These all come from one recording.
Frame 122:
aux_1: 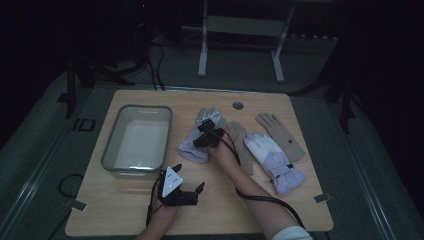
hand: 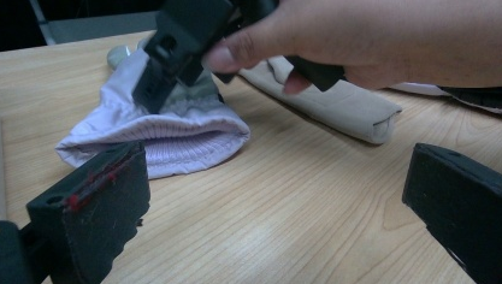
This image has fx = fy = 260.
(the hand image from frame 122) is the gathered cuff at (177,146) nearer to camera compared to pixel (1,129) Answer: yep
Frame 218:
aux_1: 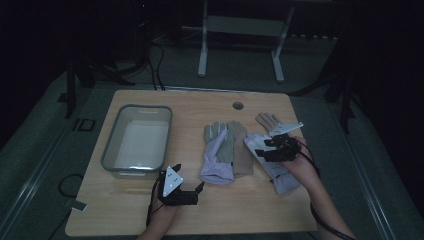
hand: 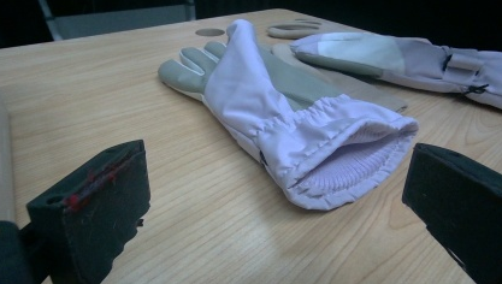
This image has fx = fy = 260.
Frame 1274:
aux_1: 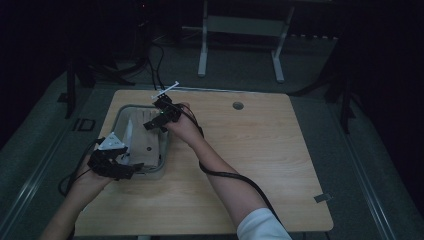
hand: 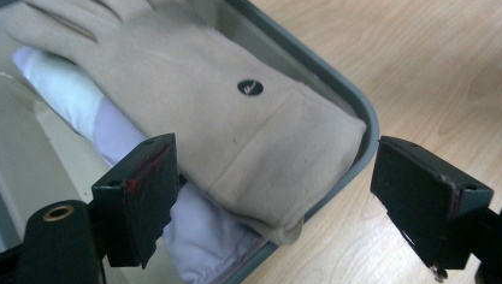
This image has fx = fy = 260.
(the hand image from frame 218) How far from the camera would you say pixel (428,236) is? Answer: 146 mm
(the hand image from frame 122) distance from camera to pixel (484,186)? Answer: 61 mm
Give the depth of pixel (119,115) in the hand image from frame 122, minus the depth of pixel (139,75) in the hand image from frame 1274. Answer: 51 mm
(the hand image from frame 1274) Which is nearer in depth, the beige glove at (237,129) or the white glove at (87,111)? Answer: the beige glove
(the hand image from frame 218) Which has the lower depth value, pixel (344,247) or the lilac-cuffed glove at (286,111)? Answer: pixel (344,247)
